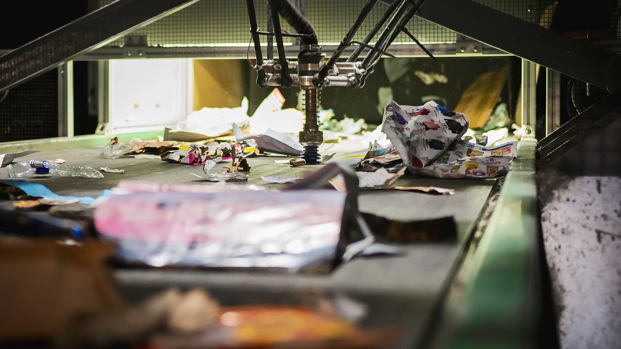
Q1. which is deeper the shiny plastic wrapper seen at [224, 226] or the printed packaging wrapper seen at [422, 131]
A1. the printed packaging wrapper

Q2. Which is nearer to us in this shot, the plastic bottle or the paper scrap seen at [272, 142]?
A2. the plastic bottle

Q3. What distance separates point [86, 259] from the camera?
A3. about 1.21 m

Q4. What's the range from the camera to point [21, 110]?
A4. about 3.49 m

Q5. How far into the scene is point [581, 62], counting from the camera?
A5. about 2.53 m

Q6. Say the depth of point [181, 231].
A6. about 1.38 m

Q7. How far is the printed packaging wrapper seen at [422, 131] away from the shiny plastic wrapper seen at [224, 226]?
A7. about 0.82 m

